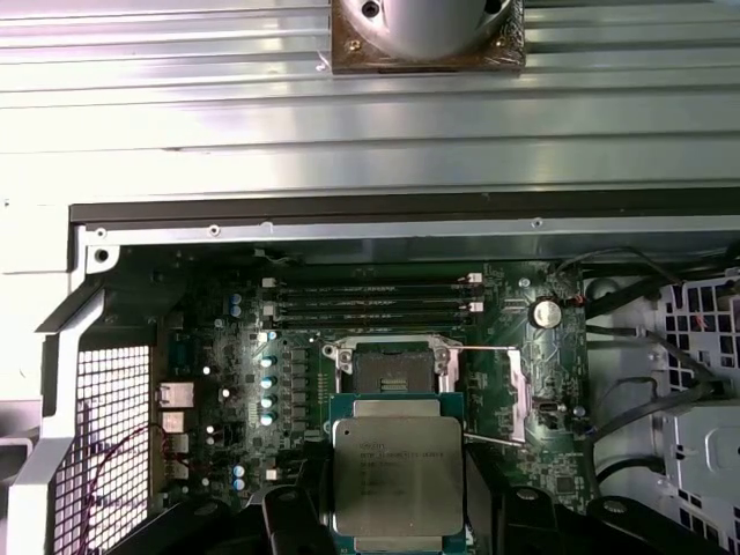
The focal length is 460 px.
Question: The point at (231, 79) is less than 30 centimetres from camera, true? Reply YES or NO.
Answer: NO

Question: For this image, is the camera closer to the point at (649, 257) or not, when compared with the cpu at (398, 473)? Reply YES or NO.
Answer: NO

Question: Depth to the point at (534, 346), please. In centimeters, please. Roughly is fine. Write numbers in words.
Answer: thirty-four centimetres

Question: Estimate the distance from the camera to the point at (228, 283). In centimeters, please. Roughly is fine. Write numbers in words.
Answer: thirty-four centimetres

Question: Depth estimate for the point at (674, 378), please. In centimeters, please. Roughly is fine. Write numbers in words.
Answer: thirty-three centimetres

